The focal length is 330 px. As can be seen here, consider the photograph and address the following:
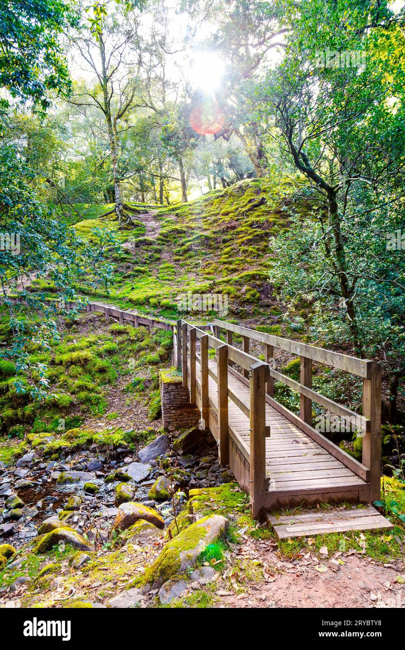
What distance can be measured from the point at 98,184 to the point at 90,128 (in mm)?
14158

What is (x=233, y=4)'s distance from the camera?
58.6 feet

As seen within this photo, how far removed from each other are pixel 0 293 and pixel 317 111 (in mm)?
14038

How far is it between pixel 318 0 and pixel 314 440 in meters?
7.17

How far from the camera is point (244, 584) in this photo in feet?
8.38

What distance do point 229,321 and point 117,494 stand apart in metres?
7.65

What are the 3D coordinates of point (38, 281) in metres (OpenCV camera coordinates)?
(-7.93, -2.11, 16.03)

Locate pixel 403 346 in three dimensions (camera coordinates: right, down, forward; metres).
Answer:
(4.09, 0.44, 6.73)

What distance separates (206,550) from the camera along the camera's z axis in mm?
2814

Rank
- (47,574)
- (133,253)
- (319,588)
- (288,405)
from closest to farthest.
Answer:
1. (319,588)
2. (47,574)
3. (288,405)
4. (133,253)

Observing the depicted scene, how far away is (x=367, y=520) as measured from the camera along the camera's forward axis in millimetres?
3152

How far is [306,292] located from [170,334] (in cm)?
513

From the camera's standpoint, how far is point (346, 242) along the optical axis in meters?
7.47

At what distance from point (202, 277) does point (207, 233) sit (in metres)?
5.85

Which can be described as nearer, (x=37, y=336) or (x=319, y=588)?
(x=319, y=588)

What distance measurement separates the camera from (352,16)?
234 inches

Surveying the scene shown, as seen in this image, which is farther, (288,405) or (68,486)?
(288,405)

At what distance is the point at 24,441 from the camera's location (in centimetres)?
880

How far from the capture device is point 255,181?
2409cm

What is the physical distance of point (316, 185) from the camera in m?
7.32

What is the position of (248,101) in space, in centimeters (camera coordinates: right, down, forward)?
(95, -459, 682)

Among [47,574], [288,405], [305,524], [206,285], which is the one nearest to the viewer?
[305,524]
